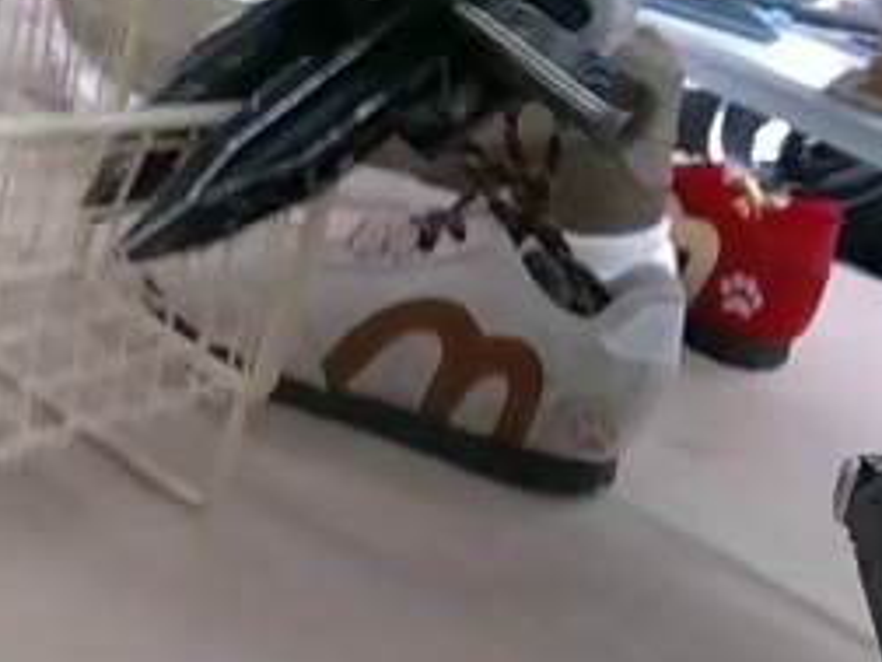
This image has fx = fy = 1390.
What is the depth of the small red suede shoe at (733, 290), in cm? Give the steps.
True size: about 6.9 cm
Edges: (714, 359), (762, 191)
Apparent size = sqrt((762 - 714)^2 + (359 - 191)^2) = 175 px
Depth = focal length * true size / apparent size = 1390 * 6.9 / 175 = 54.8 cm
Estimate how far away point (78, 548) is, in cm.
32.9
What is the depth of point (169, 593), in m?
0.325
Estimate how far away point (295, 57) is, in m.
0.327
